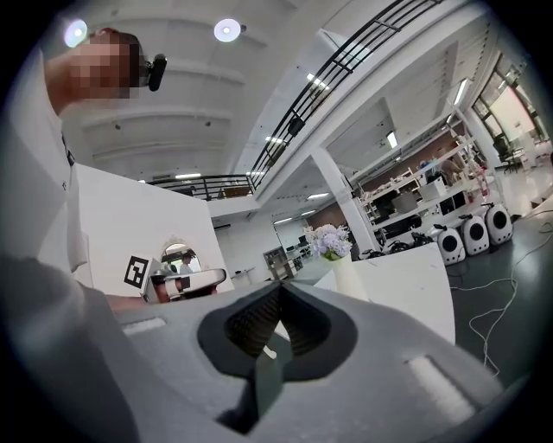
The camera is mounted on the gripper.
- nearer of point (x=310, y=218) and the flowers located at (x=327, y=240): flowers located at (x=327, y=240)
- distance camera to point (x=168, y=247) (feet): 4.0
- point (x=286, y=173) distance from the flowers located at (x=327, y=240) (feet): 8.6
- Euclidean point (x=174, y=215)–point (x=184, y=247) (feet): 1.4
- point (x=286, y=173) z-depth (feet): 9.1
